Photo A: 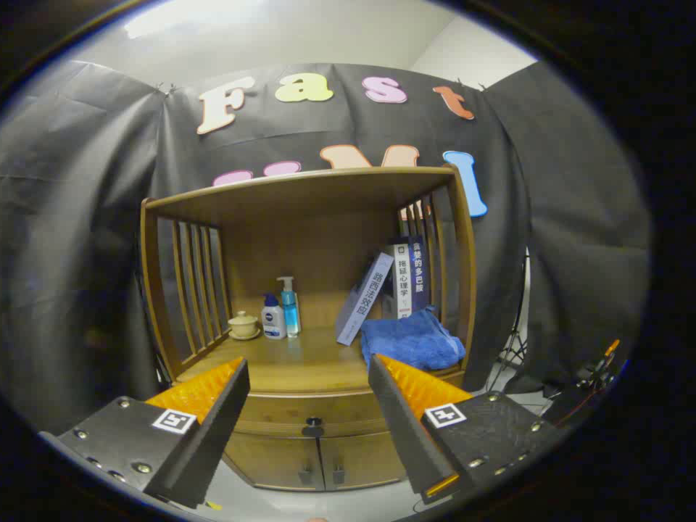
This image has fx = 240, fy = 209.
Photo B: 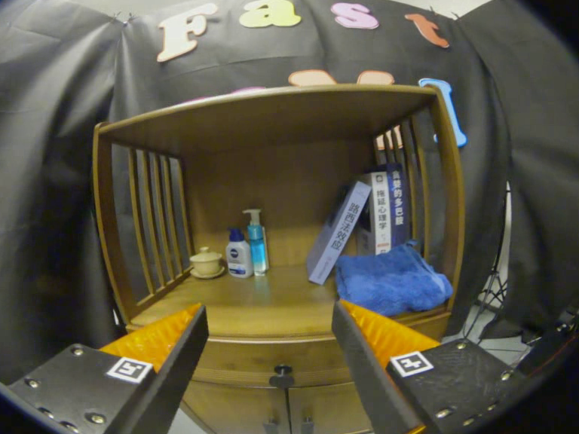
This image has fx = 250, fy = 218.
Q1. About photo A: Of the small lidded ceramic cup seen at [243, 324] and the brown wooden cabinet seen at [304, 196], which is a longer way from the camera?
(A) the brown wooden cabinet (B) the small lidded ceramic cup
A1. B

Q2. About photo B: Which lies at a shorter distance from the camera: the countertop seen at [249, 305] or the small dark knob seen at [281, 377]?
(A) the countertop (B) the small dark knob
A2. B

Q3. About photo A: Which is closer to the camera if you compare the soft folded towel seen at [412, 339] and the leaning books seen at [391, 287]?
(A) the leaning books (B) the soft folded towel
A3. B

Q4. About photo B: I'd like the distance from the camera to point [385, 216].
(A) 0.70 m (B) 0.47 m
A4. B

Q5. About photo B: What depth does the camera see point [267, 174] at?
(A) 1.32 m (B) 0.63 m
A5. B

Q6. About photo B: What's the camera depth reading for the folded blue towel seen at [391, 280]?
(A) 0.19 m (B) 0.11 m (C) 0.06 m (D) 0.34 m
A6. D

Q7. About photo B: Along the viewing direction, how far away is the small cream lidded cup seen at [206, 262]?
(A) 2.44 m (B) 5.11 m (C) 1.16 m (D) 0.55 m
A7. D

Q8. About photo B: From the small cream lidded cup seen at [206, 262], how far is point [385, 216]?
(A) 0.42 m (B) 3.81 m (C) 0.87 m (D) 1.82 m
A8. A

